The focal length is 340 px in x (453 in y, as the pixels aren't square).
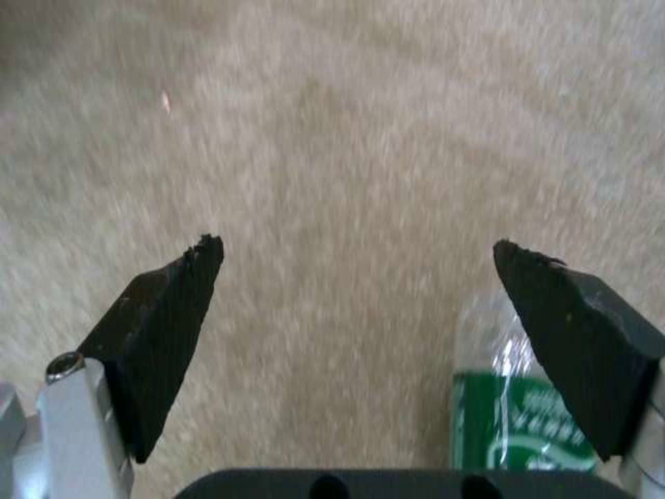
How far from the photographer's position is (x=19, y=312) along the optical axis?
0.713ft

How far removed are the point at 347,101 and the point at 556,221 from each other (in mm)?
173

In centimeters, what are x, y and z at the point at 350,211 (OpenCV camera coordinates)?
(1.2, -2.1, 24.5)

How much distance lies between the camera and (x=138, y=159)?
26.3 centimetres

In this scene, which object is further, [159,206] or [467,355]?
[159,206]

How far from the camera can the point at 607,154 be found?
258 mm

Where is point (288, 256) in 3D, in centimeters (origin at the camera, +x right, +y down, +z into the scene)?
(-3.1, 0.3, 23.2)

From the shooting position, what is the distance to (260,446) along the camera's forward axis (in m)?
0.188

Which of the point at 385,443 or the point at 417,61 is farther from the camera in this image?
the point at 417,61

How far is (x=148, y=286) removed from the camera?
87 mm

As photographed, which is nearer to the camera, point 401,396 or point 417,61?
point 401,396

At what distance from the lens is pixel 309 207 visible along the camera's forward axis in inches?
9.69

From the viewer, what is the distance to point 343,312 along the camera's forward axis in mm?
217

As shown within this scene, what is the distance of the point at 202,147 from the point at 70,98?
0.424 ft

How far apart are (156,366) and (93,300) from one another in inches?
7.20

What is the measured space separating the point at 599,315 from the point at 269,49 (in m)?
0.300

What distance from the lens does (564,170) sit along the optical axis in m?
0.253
